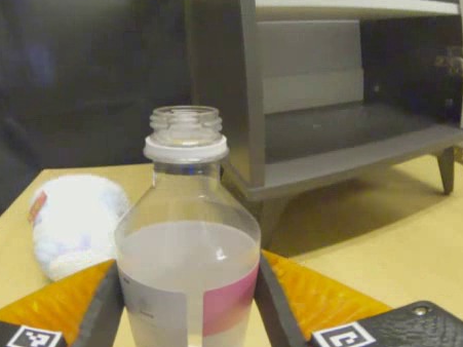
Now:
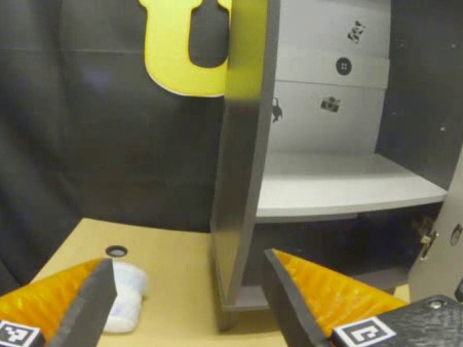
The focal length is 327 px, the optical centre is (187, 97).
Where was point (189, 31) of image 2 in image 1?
out of view
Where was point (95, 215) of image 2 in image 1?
[55, 162]
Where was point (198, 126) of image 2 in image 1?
[153, 28]
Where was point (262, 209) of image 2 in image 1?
[263, 1]
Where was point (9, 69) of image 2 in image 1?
out of view
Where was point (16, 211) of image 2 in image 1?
out of view
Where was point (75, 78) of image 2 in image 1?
out of view
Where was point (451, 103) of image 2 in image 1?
out of view
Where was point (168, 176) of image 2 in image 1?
[133, 93]
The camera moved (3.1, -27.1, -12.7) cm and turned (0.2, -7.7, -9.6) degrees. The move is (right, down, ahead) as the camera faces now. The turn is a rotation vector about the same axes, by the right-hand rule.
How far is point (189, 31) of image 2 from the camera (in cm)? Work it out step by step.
In image 1: out of view, so can't triangulate
Depth by eye ≈ 84.9 cm
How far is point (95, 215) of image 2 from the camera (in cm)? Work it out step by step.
In image 1: (55, 162)
Lens distortion: too large to triangulate
Depth by eye ≈ 91.7 cm
